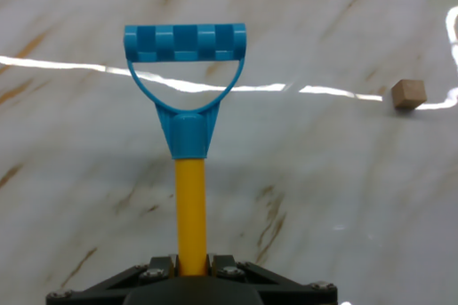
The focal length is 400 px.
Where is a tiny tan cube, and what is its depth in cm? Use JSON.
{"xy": [408, 91], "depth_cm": 34.7}
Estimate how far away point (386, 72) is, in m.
0.37
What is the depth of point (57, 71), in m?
0.35
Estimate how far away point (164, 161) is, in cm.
33.4
